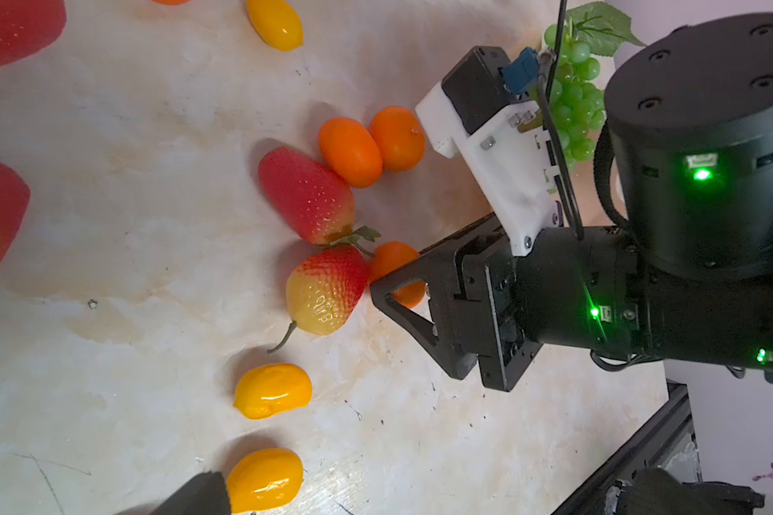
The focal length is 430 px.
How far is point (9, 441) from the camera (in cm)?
16.1
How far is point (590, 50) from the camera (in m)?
0.386
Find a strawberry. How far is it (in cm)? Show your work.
Position in the image: (327, 280)
Edge pixels: (285, 293), (353, 309)
Span in the image = √((353 - 285)² + (309 - 293)²) = 70 px
Real span ≈ 3.7 cm
Depth = focal length · real span / span in the image = 430 · 3.7 / 70 = 22.7 cm
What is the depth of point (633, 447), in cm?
53.7
